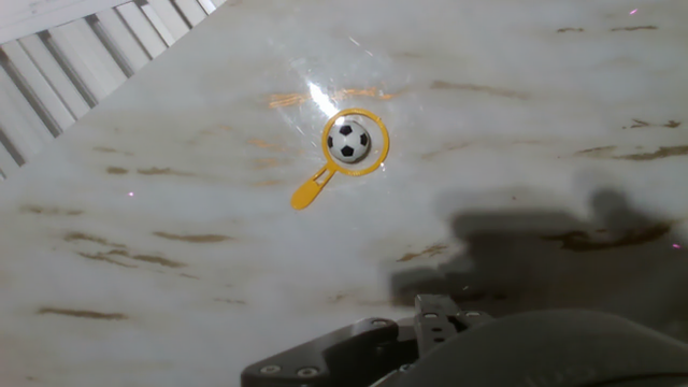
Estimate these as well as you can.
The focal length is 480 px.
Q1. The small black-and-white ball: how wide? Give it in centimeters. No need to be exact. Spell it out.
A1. Four centimetres

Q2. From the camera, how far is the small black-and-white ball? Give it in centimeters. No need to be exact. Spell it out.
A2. Forty centimetres

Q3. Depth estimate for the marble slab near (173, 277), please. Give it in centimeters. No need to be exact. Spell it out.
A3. Forty-five centimetres

